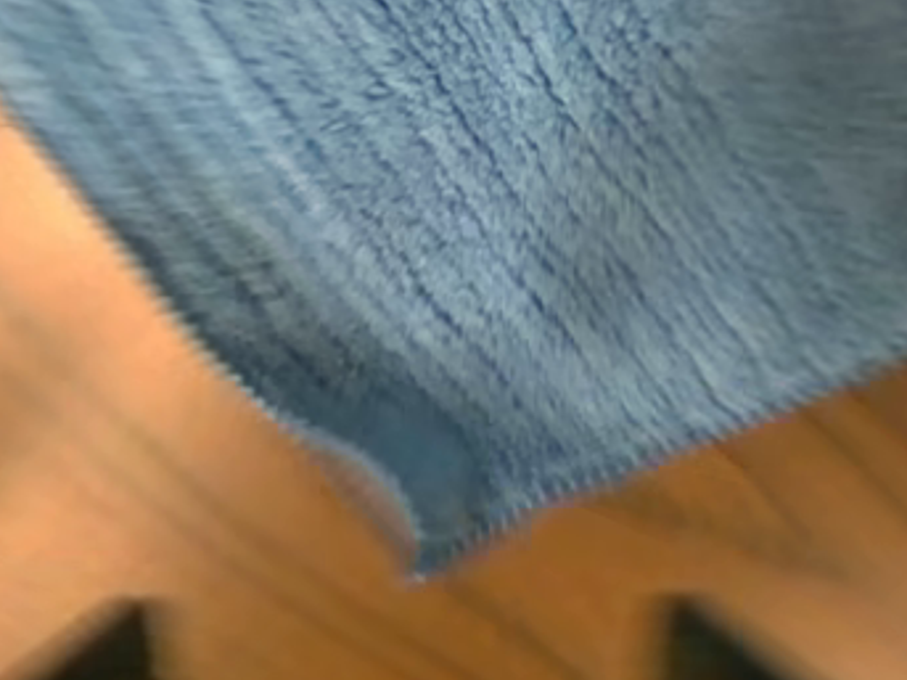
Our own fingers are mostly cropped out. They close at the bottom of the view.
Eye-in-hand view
Fingertips: closer than 40 mm to the blue cloth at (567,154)? (Y/N) N
